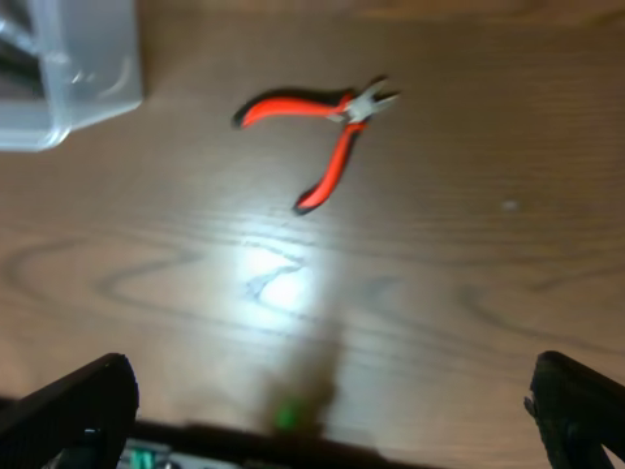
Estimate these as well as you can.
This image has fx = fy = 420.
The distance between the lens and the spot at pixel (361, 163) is 11.7 inches.
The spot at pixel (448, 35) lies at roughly 10.1 inches from the camera.
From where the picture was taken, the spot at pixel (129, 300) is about 15.1 inches away.
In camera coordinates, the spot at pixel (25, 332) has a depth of 16.8 inches.
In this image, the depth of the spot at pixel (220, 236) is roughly 13.5 inches.
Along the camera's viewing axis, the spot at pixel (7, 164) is 13.9 inches out.
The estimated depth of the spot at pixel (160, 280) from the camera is 14.6 inches.
